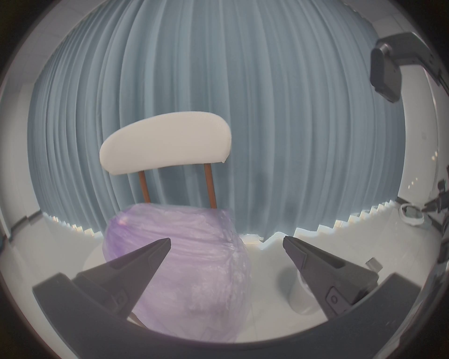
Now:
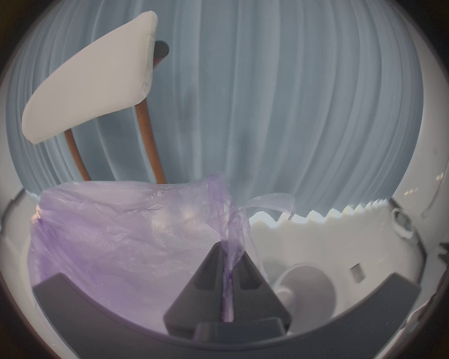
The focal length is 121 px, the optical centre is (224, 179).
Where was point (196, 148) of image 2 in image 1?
[231, 186]
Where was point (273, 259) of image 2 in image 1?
[294, 266]
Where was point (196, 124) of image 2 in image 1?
[231, 171]
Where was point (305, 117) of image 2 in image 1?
[296, 156]
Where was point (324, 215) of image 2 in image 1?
[331, 226]
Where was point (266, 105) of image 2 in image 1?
[271, 156]
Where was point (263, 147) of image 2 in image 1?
[272, 181]
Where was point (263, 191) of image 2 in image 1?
[277, 213]
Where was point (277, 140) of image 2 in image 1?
[280, 175]
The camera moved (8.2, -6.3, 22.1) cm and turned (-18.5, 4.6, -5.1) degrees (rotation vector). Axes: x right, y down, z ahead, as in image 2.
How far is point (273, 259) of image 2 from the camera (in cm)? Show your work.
Same point in image 1: (294, 266)
Lens distortion: too large to triangulate
Depth by eye ~ 51.4 cm
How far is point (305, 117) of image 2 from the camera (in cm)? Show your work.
Same point in image 1: (296, 156)
Lens distortion: too large to triangulate
Depth by eye ~ 37.6 cm
